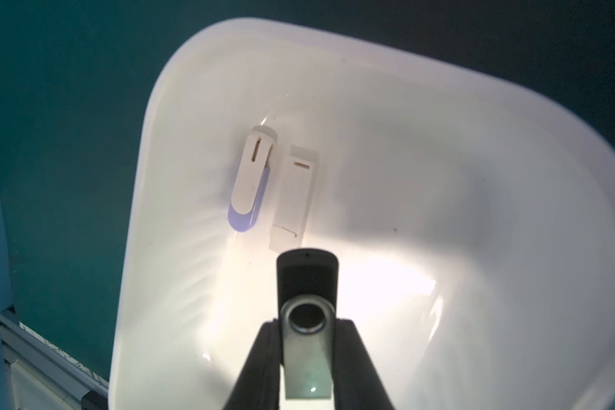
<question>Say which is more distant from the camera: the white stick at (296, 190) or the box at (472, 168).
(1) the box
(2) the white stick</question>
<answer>2</answer>
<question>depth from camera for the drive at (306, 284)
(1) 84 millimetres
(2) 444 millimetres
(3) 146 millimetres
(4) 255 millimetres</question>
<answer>1</answer>
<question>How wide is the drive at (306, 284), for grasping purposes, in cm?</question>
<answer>1.7 centimetres</answer>
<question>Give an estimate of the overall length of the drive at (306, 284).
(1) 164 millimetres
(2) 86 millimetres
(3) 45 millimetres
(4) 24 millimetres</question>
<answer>3</answer>
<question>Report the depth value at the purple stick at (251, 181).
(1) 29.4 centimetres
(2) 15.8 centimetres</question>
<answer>2</answer>
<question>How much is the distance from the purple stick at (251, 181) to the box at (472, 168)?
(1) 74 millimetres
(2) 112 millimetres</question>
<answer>2</answer>
